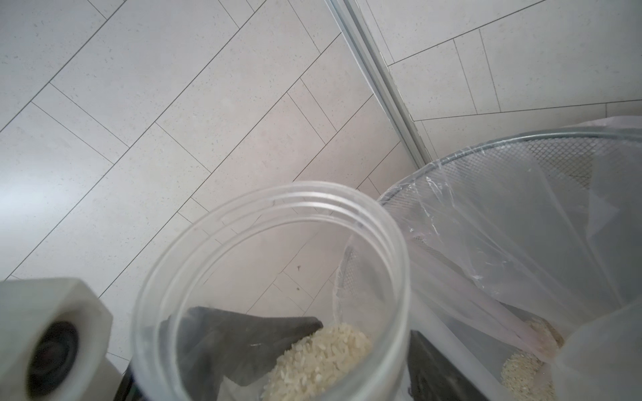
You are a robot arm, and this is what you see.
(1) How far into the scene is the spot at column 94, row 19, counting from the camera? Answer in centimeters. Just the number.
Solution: 34.4
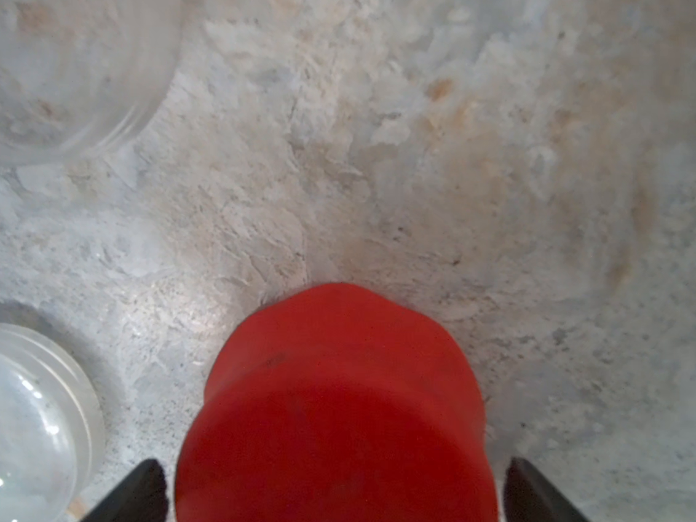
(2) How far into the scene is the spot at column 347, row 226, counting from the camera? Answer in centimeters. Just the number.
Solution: 9.8
